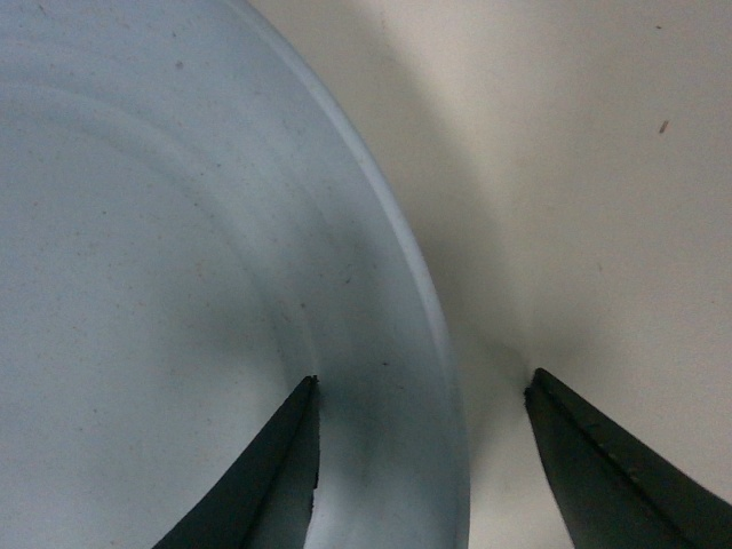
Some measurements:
[INFO] pale desk pixel: <595, 172>
[INFO] measured depth of the light blue plate at <138, 253>: 4.2 in
[INFO] the spot at pixel <227, 486> camera distance: 2.7 in
